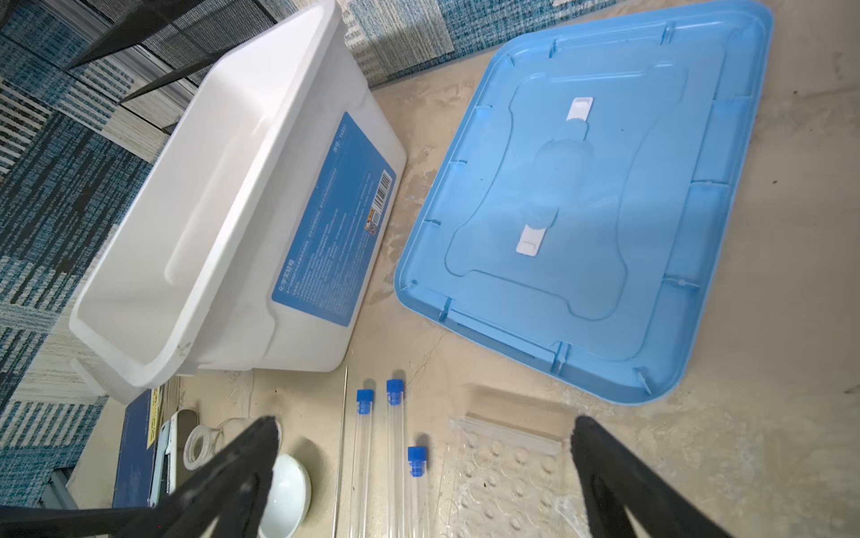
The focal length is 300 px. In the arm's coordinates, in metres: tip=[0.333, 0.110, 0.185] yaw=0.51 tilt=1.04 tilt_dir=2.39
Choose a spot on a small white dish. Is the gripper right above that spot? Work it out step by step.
Small white dish: at (288, 503)
Spot straight below the gripper: (528, 438)
Gap right in the image ≈ -0.235 m
Gap up in the image ≈ -0.049 m
Image right, in the arm's axes = (cos(yaw), sin(yaw)) = (cos(0.51), sin(0.51)) = (0.873, 0.488)
Image up, in the arm's axes = (-sin(yaw), cos(yaw)) = (-0.488, 0.873)
Move = gap right × image right + gap up × image up = -0.235 × (0.873, 0.488) + (-0.049) × (-0.488, 0.873) = (-0.181, -0.157) m
Goal = tip + move = (0.333, 0.110) + (-0.181, -0.157) = (0.152, -0.047) m
Distance to move = √((-0.181)² + (-0.157)²) = 0.240 m
Lined up (within 0.02 m)? 0.240 ≥ 0.02, so no
